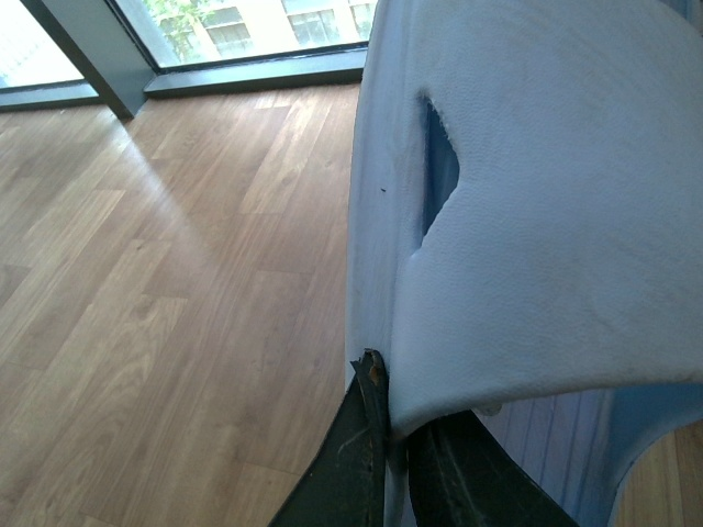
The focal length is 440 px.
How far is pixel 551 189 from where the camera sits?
0.219 ft

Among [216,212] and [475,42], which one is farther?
[216,212]

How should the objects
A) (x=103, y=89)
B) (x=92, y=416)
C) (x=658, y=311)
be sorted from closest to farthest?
(x=658, y=311) → (x=92, y=416) → (x=103, y=89)

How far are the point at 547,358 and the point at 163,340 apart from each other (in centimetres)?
79.5

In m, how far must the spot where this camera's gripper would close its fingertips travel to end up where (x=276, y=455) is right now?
0.549

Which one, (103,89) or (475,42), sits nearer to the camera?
(475,42)

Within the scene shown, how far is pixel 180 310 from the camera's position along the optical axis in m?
0.794

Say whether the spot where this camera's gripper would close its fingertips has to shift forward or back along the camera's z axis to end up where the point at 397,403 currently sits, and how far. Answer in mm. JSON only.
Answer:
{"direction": "back", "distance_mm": 25}

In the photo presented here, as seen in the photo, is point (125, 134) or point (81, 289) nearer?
point (81, 289)

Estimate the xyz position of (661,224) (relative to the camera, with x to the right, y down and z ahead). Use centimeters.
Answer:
(4.6, -0.7, 6.4)

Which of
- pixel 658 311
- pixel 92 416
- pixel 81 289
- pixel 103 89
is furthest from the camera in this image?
pixel 103 89

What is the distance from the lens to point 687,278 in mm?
63

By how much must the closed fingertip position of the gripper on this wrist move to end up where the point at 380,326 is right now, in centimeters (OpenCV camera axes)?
(-0.3, -0.9, -0.6)

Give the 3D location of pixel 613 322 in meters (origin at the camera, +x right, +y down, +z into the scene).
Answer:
(0.037, 0.008, 0.062)

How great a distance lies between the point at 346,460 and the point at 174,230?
3.159 ft

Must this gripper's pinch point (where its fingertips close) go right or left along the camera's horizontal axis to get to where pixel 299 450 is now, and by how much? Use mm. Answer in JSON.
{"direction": "left", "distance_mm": 78}

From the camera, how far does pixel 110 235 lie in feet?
3.268

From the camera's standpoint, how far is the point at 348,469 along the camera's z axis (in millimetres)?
64

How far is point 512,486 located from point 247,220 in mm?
872

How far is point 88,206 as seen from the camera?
1094 mm

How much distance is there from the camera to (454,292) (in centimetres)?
7.0

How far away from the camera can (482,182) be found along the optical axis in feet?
0.232

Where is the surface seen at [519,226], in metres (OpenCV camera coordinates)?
(0.025, -0.006, 0.066)

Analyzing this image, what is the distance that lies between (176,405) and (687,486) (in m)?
0.661

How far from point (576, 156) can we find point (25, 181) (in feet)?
5.155

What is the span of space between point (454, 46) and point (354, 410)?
0.067 meters

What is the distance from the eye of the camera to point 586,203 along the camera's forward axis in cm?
6.6
